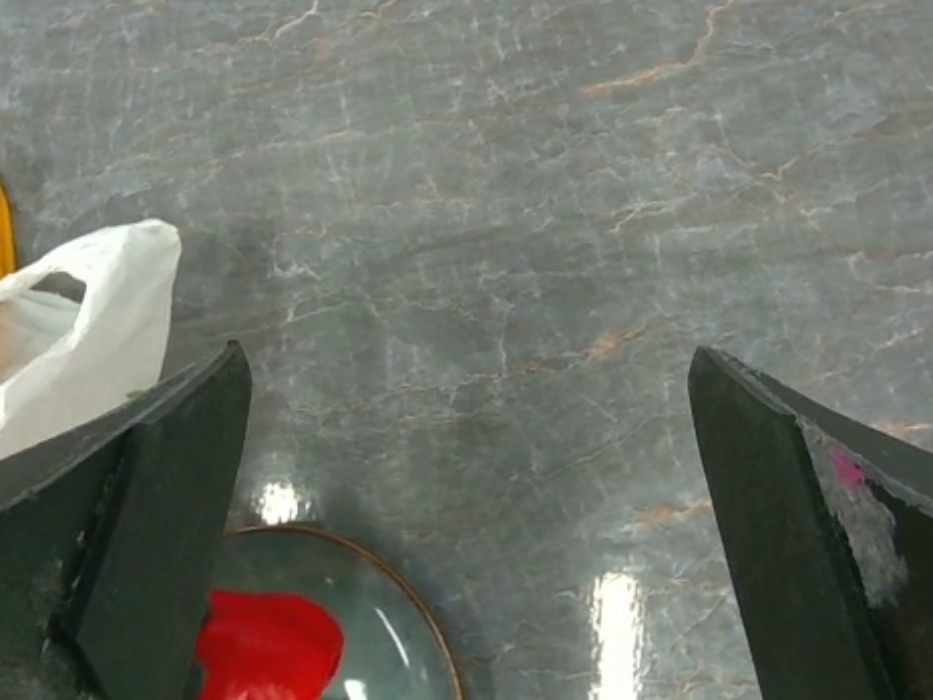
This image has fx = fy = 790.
Does the dark teal plate at <395, 688> lie left or right of the jaws?
Options: left | right
=> left
The dark teal plate at <395, 688> — depth?
Options: 58.7 cm | 41.8 cm
=> 41.8 cm
Along the approach direction, how far must the gripper still advance to reach the bag at <83, 369>?
Options: 11.9 cm | 2.3 cm | 6.9 cm | 4.0 cm
=> 11.9 cm
Does the bag at <83, 369> appear on the left or right relative to the tool tip?
Options: right | left
=> left
